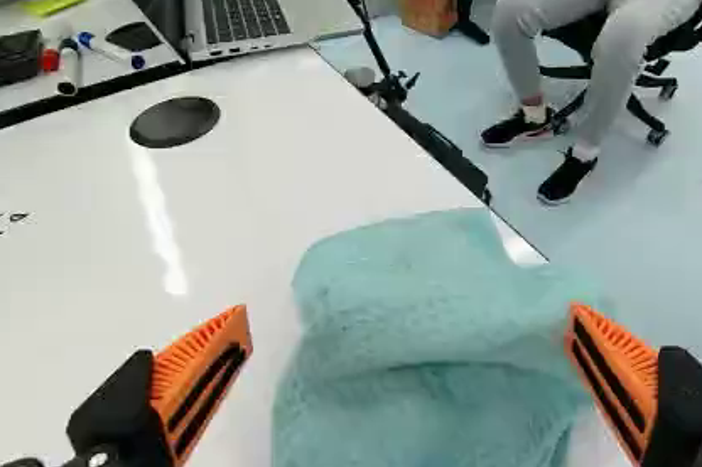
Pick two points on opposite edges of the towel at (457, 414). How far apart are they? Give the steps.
Real span ≈ 14.5 cm
Edge pixels: (277, 385), (568, 433)
Apparent span = √((568 − 277)² + (433 − 385)²) = 295 px
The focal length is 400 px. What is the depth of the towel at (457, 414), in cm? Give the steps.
Distance = focal length × real span ÷ apparent span = 400 × 14.5 ÷ 295 = 19.7 cm
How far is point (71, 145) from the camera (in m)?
0.40
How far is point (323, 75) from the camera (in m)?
0.48
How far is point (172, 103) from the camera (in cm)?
44.0
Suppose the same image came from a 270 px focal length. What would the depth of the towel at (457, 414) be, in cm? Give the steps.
Distance = focal length × real span ÷ apparent span = 270 × 14.5 ÷ 295 = 13.3 cm
